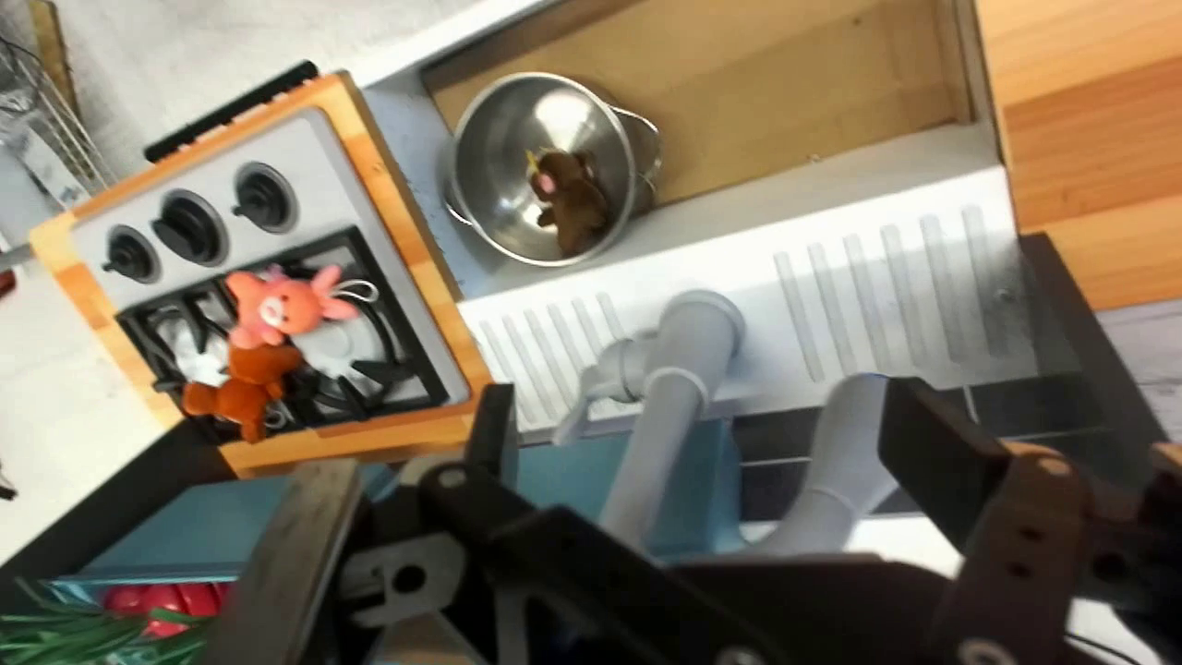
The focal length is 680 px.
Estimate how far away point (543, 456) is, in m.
0.405
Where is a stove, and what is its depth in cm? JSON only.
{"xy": [269, 206], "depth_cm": 44.1}
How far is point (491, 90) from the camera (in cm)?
41.7
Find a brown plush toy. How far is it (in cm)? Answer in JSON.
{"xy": [564, 186], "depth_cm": 44.5}
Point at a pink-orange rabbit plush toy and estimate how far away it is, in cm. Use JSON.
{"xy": [284, 303], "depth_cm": 43.8}
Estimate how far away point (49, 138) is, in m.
1.186
